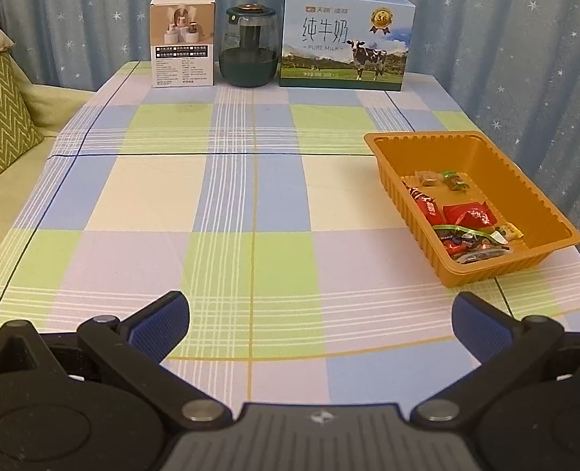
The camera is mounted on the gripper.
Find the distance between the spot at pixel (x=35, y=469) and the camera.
approx. 1.7in
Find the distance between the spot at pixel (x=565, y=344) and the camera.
approx. 3.0in
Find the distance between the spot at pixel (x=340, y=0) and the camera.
approx. 27.5in
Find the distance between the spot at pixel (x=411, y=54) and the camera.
approx. 37.6in
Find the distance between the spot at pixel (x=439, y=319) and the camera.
approx. 16.1in
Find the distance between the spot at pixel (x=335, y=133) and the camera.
approx. 26.8in
